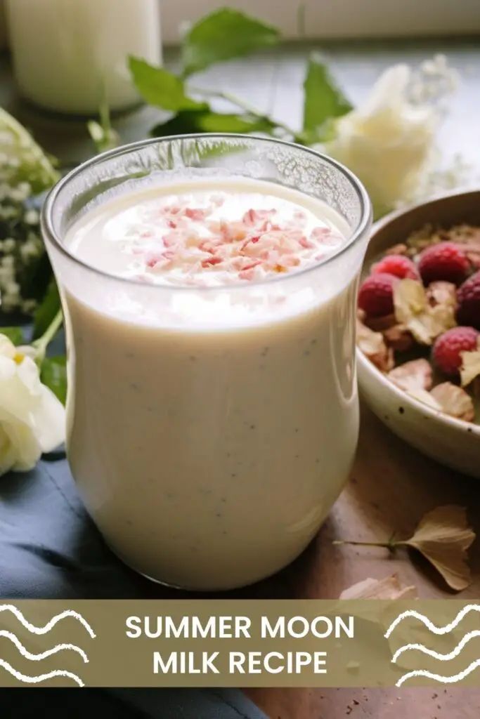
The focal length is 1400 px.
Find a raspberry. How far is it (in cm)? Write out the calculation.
Pixel: (443, 263)
Endpoints: (418, 263), (469, 263)
Span in pixels = 469 - 418 = 51 px
Real span ~ 1.7 cm
Depth = focal length * real span / span in pixels = 1400 * 1.7 / 51 = 46.7 cm
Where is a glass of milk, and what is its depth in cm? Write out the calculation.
Pixel: (208, 347)
Endpoints: (208, 135), (211, 588)
Span in pixels = sqrt((211 - 208)**2 + (588 - 135)**2) = 453 px
Real span ~ 11.9 cm
Depth = focal length * real span / span in pixels = 1400 * 11.9 / 453 = 36.8 cm
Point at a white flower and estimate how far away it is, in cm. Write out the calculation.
Pixel: (388, 140)
Endpoints: (381, 213), (396, 64)
Span in pixels = sqrt((396 - 381)**2 + (213 - 64)**2) = 150 px
Real span ~ 5.5 cm
Depth = focal length * real span / span in pixels = 1400 * 5.5 / 150 = 51.3 cm
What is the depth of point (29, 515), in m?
0.395
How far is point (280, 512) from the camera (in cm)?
37.3
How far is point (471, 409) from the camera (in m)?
0.418
